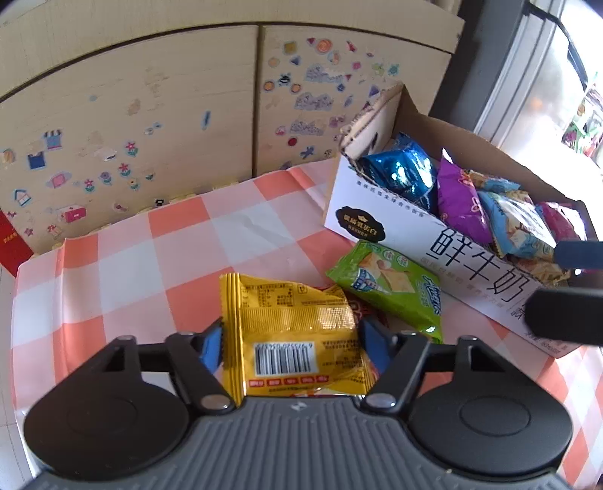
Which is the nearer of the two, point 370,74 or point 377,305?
point 377,305

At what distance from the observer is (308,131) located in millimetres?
276

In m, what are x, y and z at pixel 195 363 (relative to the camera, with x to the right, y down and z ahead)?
(-0.032, 0.034, 0.078)

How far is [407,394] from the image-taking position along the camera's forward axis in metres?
0.060

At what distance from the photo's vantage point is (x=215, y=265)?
20.8 centimetres

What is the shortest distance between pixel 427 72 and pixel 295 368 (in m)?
0.357

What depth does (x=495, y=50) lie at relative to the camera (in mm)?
248

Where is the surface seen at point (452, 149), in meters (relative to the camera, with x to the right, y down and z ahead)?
(0.190, -0.128, 0.293)

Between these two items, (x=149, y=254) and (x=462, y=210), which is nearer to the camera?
(x=462, y=210)

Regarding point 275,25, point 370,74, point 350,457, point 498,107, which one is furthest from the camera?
point 498,107

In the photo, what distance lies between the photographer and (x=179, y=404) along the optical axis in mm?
56

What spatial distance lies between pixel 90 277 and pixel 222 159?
0.535ft

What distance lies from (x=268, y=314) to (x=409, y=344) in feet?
0.210

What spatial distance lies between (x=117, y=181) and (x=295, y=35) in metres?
0.198

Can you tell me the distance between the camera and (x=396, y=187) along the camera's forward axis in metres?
0.202

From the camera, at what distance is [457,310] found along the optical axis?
7.83 inches

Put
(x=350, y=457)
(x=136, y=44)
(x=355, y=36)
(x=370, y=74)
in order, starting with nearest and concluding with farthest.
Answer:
(x=350, y=457)
(x=136, y=44)
(x=355, y=36)
(x=370, y=74)

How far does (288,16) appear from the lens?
0.537 ft

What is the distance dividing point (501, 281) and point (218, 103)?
26.1cm

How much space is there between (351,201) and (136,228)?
0.615 ft

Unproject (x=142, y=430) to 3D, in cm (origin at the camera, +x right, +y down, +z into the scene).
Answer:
(-3.4, 3.9, 4.6)

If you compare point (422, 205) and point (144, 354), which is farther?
point (422, 205)

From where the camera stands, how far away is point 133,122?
6.93 inches
